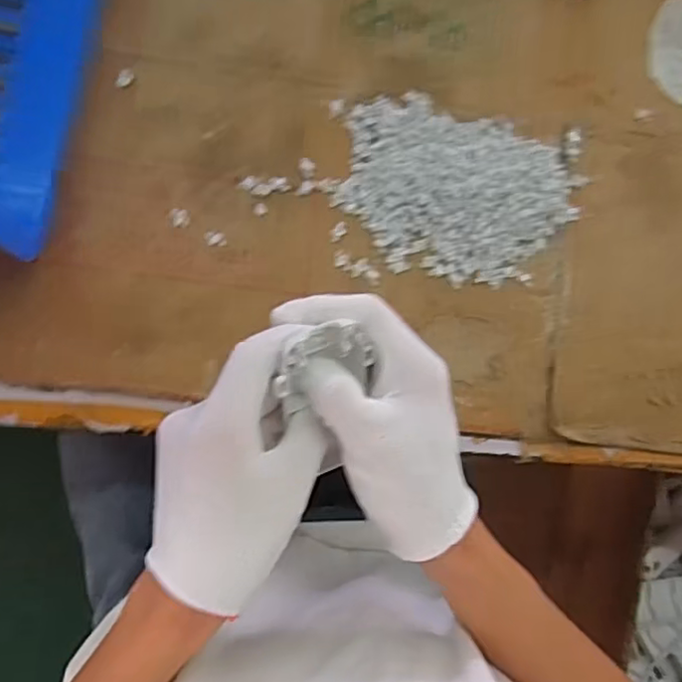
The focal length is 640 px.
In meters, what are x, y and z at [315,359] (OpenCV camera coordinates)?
(-0.013, 0.010, 0.315)

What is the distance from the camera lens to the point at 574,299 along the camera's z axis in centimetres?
47.0

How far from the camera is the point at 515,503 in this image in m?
1.050

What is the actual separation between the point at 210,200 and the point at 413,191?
0.143 meters

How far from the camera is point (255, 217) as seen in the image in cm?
45.5

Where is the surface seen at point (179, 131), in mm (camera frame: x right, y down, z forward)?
(-114, -145, 453)

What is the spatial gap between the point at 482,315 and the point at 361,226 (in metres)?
0.108

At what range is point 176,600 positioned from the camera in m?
0.289

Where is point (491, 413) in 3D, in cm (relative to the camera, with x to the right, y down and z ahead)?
(10.6, 5.2, 46.0)

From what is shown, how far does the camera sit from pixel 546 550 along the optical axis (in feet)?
3.308

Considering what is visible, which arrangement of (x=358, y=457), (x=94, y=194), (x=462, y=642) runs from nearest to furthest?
1. (x=358, y=457)
2. (x=462, y=642)
3. (x=94, y=194)

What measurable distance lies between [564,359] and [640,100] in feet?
0.682

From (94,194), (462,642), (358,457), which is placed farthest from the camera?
(94,194)

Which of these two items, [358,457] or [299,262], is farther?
[299,262]

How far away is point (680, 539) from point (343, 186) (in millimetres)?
582

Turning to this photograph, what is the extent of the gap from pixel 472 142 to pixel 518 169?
0.038 metres

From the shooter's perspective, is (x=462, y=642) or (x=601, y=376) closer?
(x=462, y=642)

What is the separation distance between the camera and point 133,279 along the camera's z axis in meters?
0.437

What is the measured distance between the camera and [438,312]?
463 mm

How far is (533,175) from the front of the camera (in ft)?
1.516

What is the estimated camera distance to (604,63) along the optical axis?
0.502 metres

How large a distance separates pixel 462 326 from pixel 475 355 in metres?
0.023

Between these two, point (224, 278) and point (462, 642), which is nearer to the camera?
point (462, 642)
